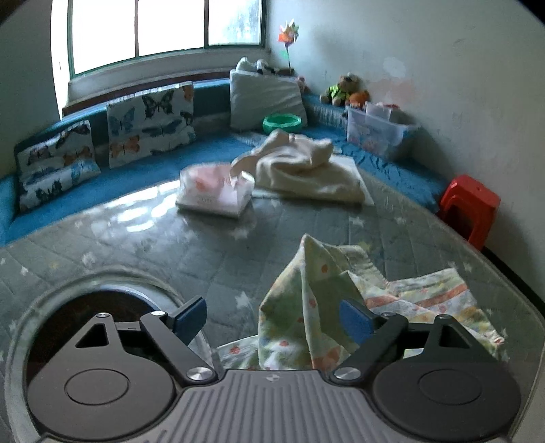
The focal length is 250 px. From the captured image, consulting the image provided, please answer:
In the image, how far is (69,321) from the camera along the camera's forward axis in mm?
232

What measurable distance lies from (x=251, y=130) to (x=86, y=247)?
5.286 feet

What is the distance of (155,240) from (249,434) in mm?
361

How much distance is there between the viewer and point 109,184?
1.15 m

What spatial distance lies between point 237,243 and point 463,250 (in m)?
0.39

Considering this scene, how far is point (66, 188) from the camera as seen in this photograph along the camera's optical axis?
1.09 m

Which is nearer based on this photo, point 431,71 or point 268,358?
point 268,358

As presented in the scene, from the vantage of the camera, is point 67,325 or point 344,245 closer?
point 67,325

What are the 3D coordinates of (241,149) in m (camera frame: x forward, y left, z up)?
(1.429, 0.194, 0.529)

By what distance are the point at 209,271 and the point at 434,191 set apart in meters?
1.28

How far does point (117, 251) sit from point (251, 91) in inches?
67.13

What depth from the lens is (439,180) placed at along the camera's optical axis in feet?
4.11

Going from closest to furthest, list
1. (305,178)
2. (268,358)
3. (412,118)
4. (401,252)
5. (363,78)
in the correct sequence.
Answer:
(268,358) < (401,252) < (305,178) < (412,118) < (363,78)

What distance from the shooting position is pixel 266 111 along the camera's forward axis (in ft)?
5.55

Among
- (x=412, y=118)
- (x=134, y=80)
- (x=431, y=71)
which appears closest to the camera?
(x=431, y=71)

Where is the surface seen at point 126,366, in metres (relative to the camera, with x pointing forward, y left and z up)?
(0.056, 0.042, -0.036)

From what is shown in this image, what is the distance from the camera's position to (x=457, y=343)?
7.1cm

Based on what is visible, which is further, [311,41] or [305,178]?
[311,41]

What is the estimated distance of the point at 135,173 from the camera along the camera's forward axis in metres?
1.23

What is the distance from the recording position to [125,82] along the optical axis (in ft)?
5.45

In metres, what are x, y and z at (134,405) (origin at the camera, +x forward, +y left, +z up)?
(0.042, 0.032, -0.038)

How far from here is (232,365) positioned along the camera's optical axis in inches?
8.59

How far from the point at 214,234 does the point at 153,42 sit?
2.56 meters
